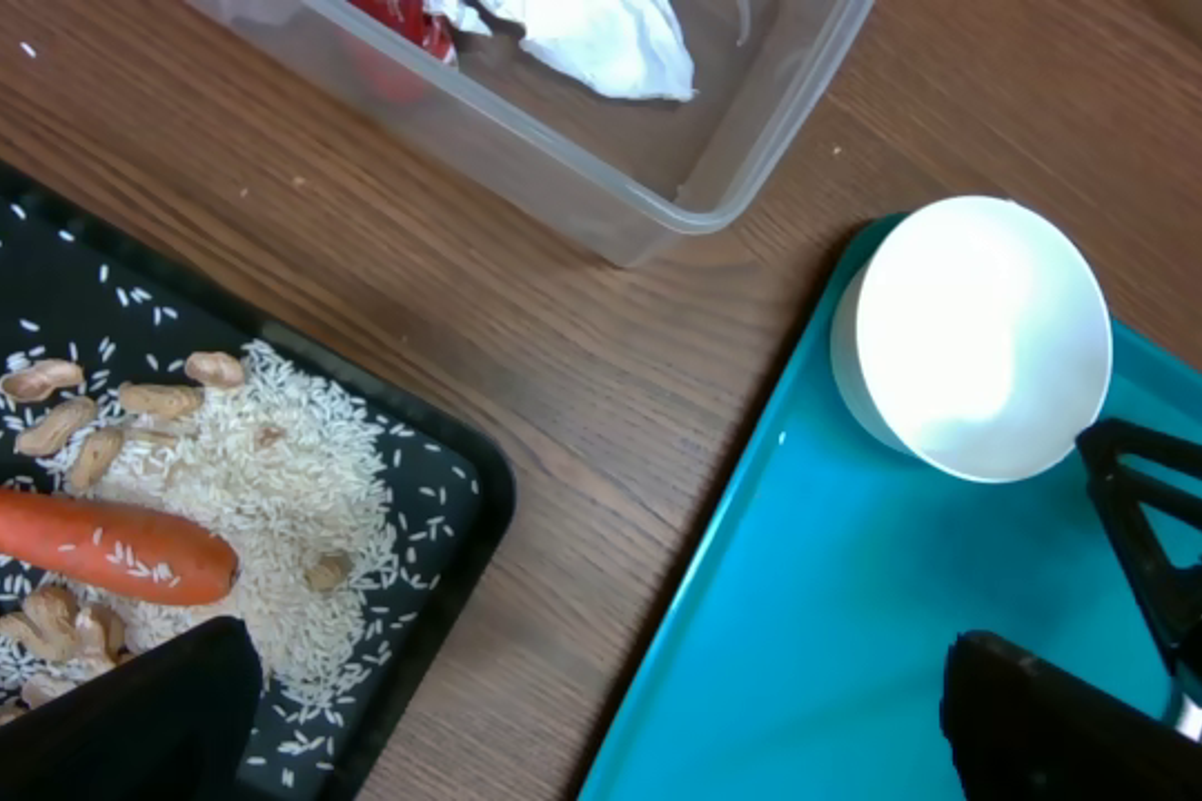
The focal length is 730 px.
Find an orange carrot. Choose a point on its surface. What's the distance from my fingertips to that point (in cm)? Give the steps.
Where the fingertips would meet: at (597, 658), depth ≈ 9.5 cm
Orange carrot: at (67, 535), depth ≈ 25.1 cm
Forward = object depth - fingertip depth = 25.1 - 9.5 = 15.6 cm
Right of the fingertips ≈ -18.7 cm
Down from the fingertips ≈ 1.3 cm
Distance = √(forward² + right² + down²) = √(15.6² + (-18.7)² + 1.3²) = 24.4 cm
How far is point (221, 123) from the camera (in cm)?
29.3
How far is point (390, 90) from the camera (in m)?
0.266
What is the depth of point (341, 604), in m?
0.281
